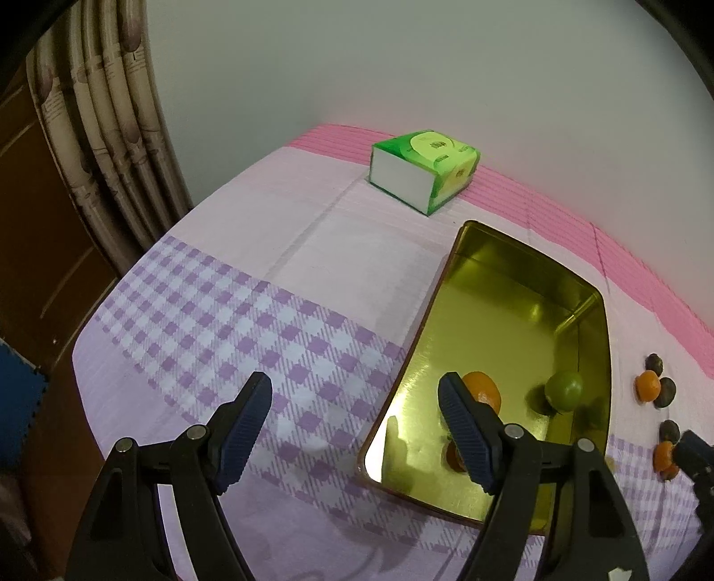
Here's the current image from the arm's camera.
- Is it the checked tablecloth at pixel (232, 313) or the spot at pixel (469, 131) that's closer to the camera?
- The checked tablecloth at pixel (232, 313).
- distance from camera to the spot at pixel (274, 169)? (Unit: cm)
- 36.1 centimetres.
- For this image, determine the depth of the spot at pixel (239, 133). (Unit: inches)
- 23.3 inches.
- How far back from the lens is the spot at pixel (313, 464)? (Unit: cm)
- 16.2 centimetres.
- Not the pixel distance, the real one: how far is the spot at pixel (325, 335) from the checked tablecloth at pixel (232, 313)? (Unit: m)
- 0.085 metres.
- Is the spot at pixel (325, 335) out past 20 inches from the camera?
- Nope.
